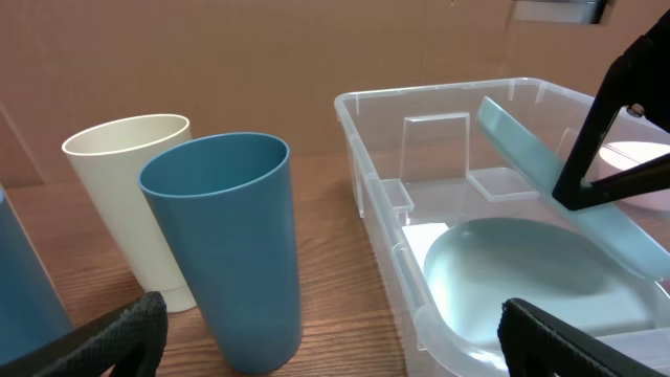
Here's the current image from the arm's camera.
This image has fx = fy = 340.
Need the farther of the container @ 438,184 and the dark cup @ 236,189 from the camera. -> the container
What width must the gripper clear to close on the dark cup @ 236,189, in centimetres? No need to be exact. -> 7 centimetres
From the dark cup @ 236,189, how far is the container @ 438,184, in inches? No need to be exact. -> 15 inches
